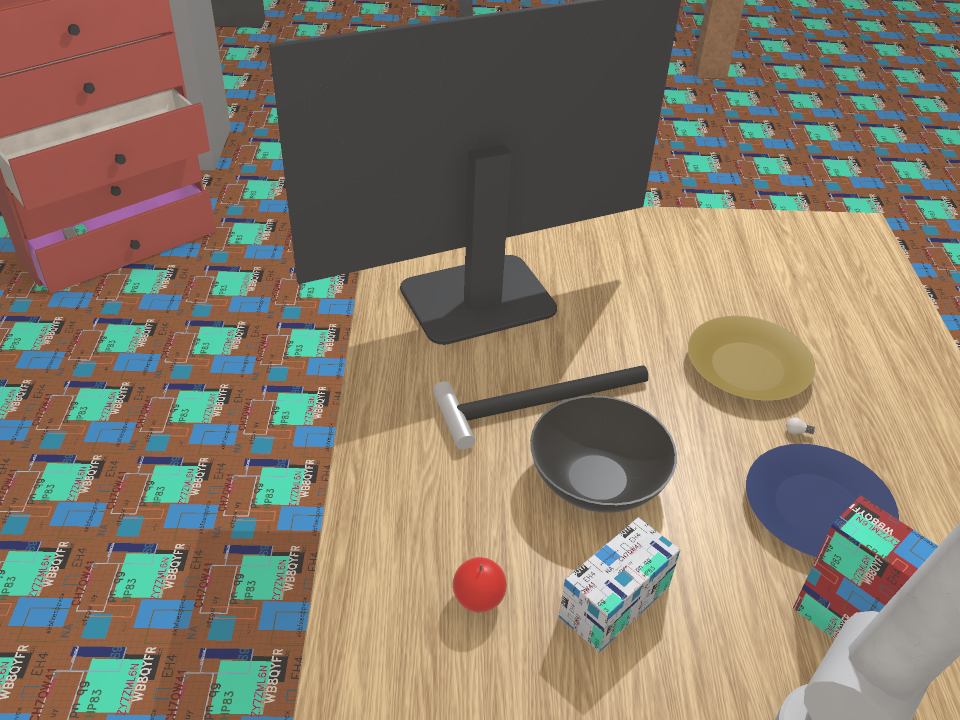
The Euclidean distance from the box @ (860, 566) to the bulb @ (798, 427) measures 1 ft.
The Euclidean distance from the surface at (224, 431) to the plate @ (751, 358) measures 4 ft.
The Euclidean distance from the surface at (402, 198) to the hammer @ (525, 399) measures 1 ft.
The Euclidean distance from the surface at (500, 705) to the surface at (119, 330) measures 6 ft.
The Euclidean distance from the surface at (942, 199) to the surface at (487, 299) measures 8 ft.
The picture puts the hammer @ (525, 399) at a depth of 4 ft.
The plate @ (751, 358) appears at a camera distance of 5 ft.
As far as I can tell, the surface at (942, 199) is 10 ft from the camera.
